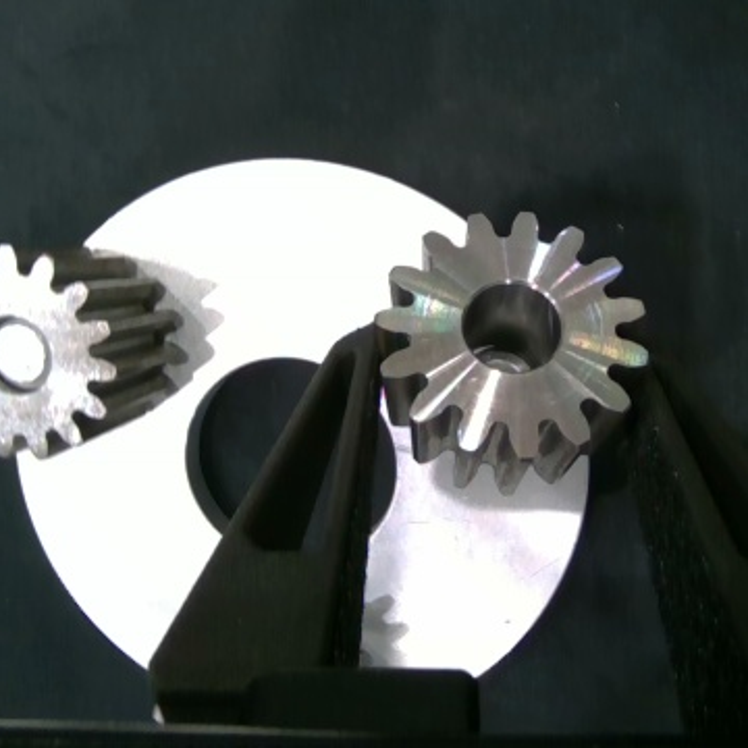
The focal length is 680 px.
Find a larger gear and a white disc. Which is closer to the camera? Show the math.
Larger gear: pixel (508, 329), depth ~ 11.6 cm
White disc: pixel (462, 593), depth ~ 15.3 cm
Compare the depths: 11.6 < 15.3
Answer: larger gear
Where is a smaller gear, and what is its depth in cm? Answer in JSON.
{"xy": [11, 356], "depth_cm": 13.0}
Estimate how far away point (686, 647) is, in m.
0.088
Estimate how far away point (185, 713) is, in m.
0.065
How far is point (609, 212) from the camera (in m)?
0.149
